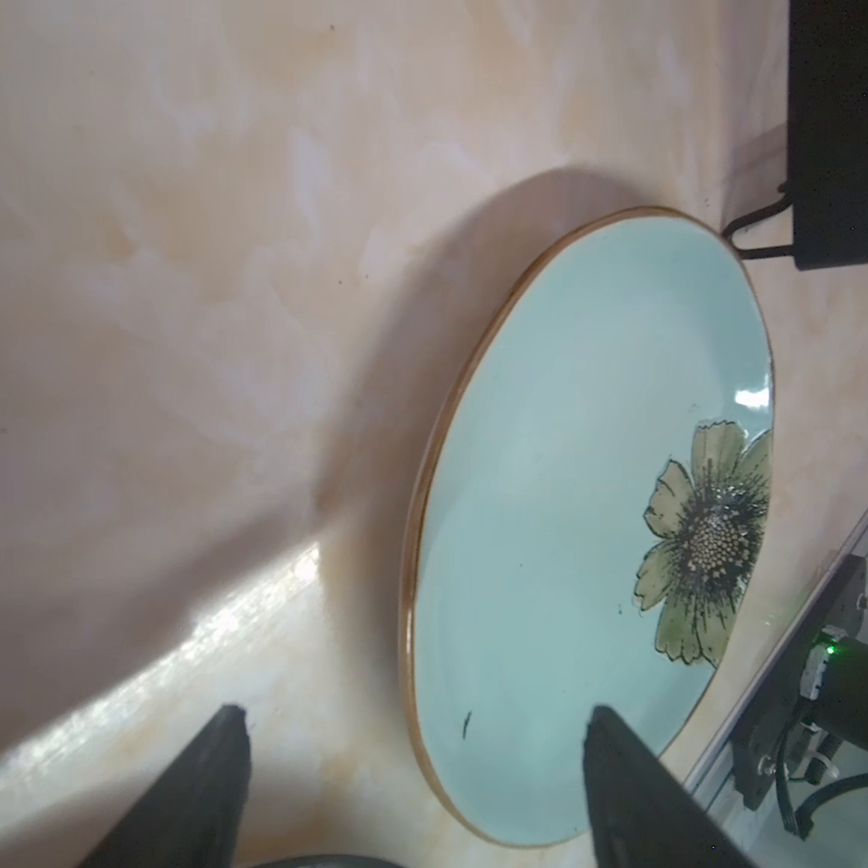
In this image, the depth of the pale blue flowered plate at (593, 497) is roughly 185 mm.
For alignment with the pale blue flowered plate, the direction of travel is right.
